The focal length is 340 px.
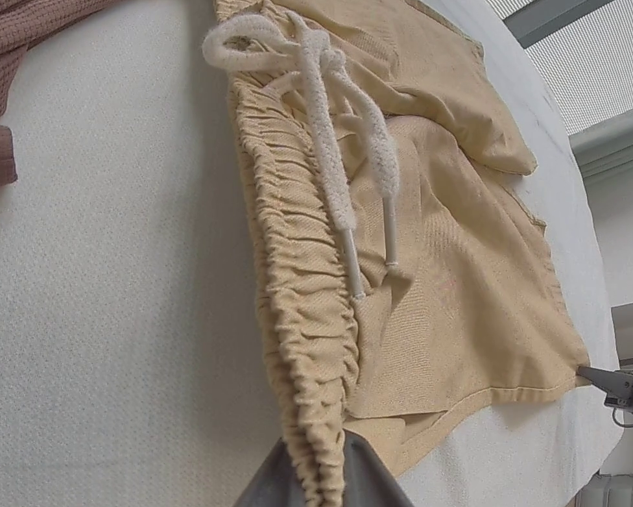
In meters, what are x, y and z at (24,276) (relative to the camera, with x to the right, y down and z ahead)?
(-0.098, 0.007, 0.090)

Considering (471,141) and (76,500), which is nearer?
(76,500)

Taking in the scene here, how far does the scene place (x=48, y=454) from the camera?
0.08 meters

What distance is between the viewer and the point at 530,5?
41.39 inches

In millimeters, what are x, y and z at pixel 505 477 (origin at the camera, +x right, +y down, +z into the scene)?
(169, 199, 240)

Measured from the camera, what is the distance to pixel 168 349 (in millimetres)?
116

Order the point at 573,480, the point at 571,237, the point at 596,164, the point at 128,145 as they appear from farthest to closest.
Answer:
the point at 596,164 > the point at 571,237 > the point at 573,480 > the point at 128,145

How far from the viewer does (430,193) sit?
0.763 ft

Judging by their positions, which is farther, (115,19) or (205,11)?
(205,11)

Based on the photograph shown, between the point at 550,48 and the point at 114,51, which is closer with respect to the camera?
the point at 114,51

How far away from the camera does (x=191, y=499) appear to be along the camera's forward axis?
0.10 metres

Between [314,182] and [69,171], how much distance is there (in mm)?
93

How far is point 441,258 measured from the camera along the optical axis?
0.741ft

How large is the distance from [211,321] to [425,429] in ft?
0.47

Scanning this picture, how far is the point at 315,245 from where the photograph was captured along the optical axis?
0.10 meters

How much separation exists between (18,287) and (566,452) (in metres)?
0.59

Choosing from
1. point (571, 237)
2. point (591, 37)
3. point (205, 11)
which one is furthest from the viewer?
point (591, 37)

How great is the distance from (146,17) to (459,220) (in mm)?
254

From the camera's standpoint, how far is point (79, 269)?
0.338ft

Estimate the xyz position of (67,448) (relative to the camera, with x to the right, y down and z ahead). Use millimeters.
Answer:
(-82, 64, 84)

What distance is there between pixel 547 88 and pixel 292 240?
5.598ft

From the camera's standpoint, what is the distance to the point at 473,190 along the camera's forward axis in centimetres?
26.1

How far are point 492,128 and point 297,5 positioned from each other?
0.22 m
